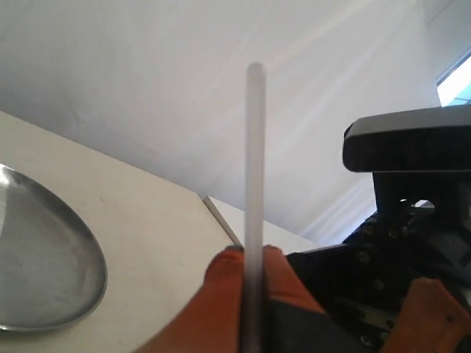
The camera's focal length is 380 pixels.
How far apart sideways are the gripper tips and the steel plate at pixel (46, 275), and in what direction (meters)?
Roughly 0.239 m to the left.
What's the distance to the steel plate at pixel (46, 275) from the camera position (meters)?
Around 0.456 m.
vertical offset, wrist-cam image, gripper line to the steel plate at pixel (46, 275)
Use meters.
Estimate: 0.203 m down.
